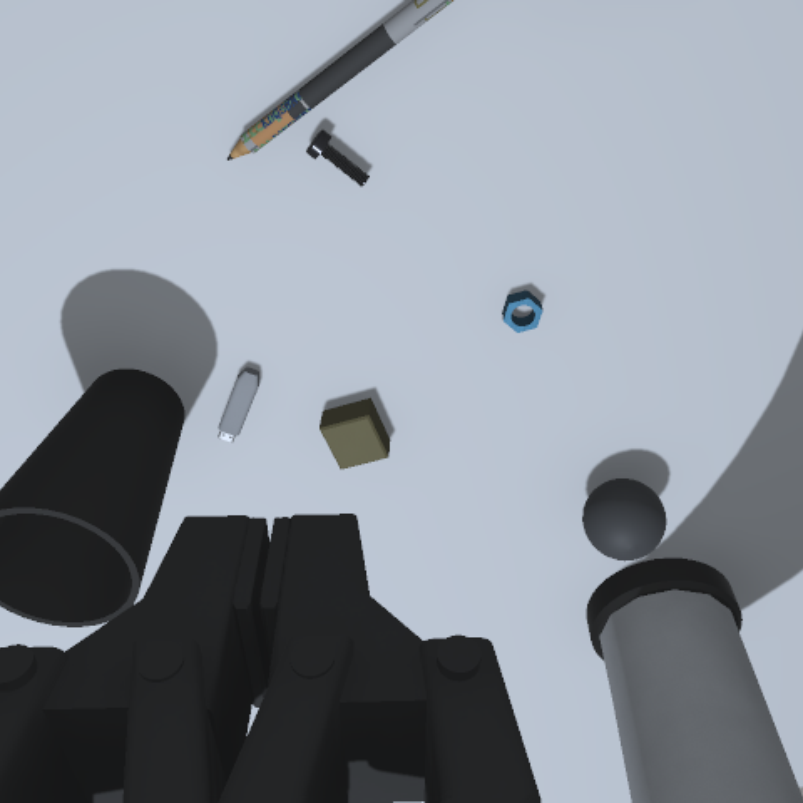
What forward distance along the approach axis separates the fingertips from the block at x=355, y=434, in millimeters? 226 mm
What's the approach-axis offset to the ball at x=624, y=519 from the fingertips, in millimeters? 200 mm
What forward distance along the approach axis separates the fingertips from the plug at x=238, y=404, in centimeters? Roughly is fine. 24 cm
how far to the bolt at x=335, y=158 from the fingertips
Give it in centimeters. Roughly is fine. 24 cm
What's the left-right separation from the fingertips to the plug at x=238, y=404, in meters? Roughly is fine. left: 0.06 m
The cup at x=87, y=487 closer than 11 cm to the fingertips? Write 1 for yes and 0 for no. 0
